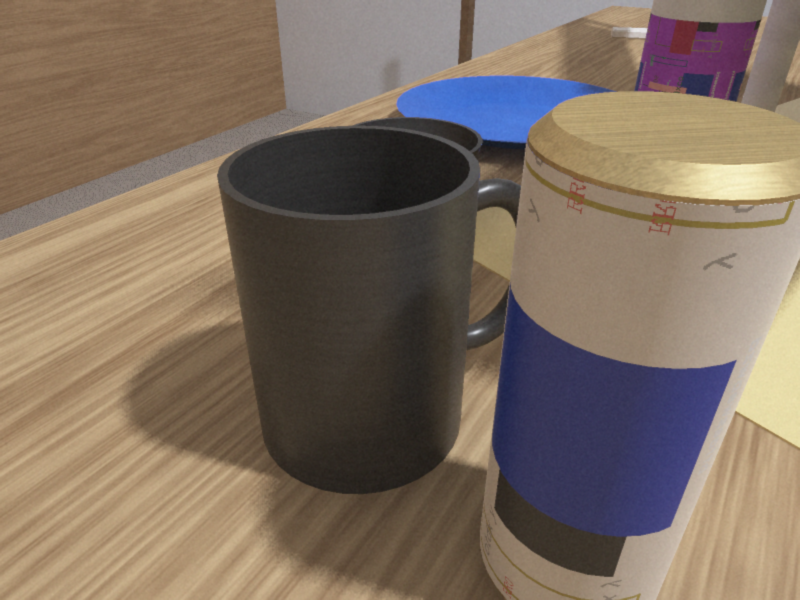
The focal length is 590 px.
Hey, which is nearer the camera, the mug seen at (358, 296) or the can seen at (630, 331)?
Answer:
Looks like the can.
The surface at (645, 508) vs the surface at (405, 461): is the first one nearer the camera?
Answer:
yes
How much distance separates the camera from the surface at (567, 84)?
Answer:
Depth: 614 mm.
